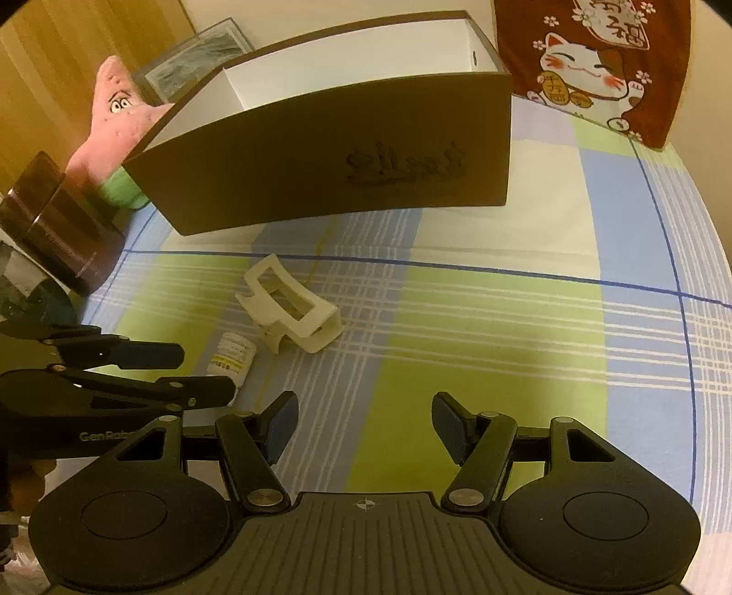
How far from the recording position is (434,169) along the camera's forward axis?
236 millimetres

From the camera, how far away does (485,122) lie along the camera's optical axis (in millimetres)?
192

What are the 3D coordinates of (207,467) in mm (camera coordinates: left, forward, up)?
(99, 185, -95)

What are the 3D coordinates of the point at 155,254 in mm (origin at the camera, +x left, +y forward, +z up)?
(249, 348, 74)

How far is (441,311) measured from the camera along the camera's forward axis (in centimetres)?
22.6

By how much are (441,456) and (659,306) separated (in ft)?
0.630

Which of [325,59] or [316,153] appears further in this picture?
[325,59]

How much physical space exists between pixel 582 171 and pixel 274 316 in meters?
0.303

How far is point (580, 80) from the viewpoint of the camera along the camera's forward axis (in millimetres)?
258

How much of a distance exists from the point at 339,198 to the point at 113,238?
1.079ft

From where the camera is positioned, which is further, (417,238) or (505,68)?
(417,238)

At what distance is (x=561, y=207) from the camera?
24.3 cm

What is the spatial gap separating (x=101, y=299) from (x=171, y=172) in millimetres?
213

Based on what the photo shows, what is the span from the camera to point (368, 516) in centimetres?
5.3

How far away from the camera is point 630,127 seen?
25.4 cm

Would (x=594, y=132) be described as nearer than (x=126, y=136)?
Yes

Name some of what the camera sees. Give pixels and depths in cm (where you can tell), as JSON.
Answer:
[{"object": "box", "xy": [330, 170], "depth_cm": 25.0}, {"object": "bottle", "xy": [232, 355], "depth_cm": 21.9}, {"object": "dark case", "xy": [60, 229]}, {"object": "red cat-print cloth", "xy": [590, 60]}]

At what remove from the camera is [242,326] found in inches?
10.31
